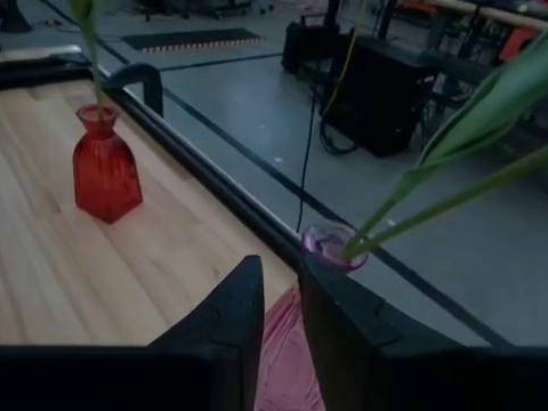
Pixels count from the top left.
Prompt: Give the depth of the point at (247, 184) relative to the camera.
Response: 1.872 m

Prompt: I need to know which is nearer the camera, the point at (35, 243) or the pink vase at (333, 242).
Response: The pink vase at (333, 242)

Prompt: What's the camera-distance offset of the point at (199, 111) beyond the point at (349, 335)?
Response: 2.344 m

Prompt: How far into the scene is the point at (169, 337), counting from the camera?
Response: 0.060 m

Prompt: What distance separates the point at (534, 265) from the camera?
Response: 1.737 m

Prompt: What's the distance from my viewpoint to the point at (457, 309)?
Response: 1.460 m

